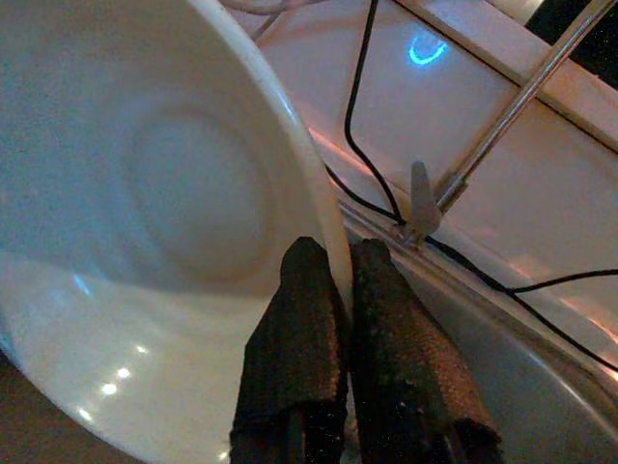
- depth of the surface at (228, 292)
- 6.0 inches.
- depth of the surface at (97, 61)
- 4.6 inches.
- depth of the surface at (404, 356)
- 2.4 inches.
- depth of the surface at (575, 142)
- 15.9 inches.
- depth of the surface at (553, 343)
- 16.1 inches.
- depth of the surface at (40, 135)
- 5.4 inches.
